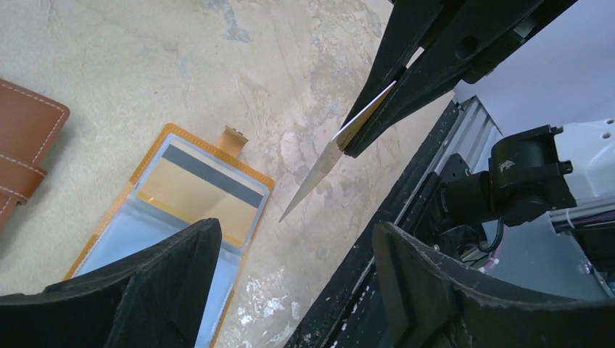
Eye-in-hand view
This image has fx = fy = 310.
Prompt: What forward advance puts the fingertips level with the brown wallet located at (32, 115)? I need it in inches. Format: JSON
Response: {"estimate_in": 2.8}

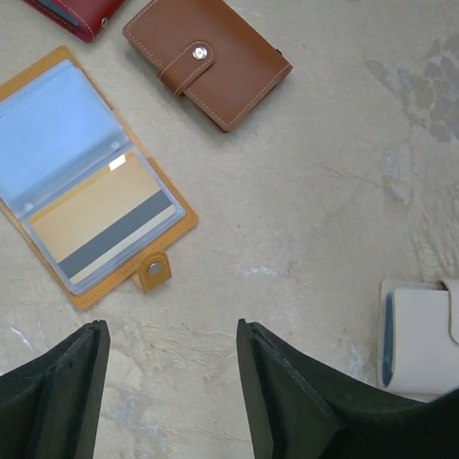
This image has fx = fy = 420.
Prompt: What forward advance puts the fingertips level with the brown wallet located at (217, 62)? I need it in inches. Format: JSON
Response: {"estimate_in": 8.5}

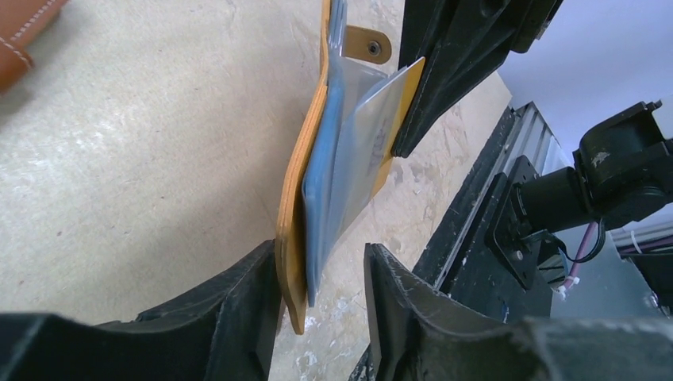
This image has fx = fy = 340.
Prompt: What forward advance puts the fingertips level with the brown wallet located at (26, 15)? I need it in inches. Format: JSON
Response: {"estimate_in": 2.3}

